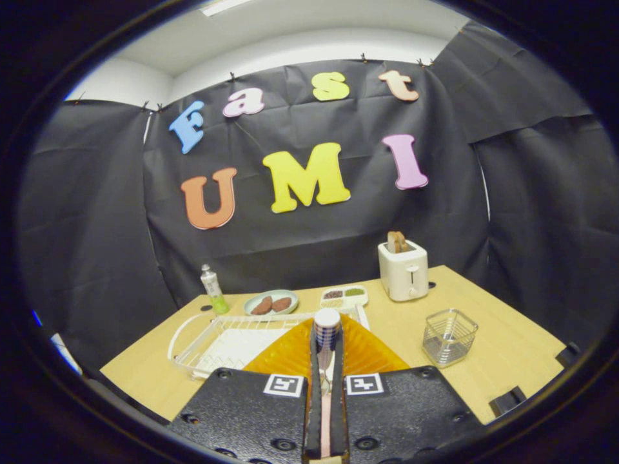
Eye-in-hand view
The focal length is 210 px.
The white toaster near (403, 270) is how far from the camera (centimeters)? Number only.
53.8

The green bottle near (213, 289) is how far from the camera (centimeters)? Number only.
64.7

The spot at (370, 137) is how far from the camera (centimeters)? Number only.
85.0

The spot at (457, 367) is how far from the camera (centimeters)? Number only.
22.6

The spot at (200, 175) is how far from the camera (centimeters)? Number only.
90.6

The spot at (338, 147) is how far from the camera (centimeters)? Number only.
86.8

